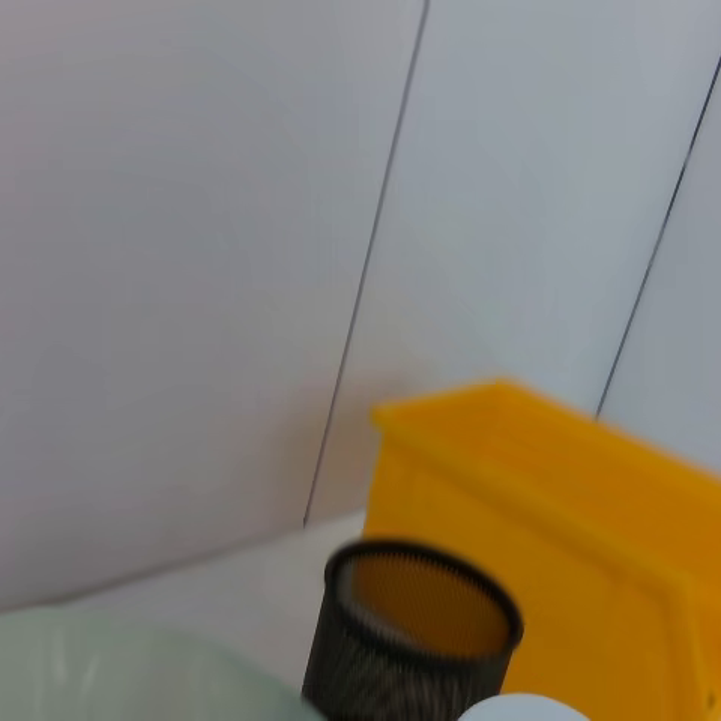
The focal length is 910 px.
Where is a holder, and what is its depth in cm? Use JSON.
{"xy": [416, 630], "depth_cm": 41.7}
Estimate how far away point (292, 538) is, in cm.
59.6
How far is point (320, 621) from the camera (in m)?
0.375
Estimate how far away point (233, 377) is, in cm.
51.8
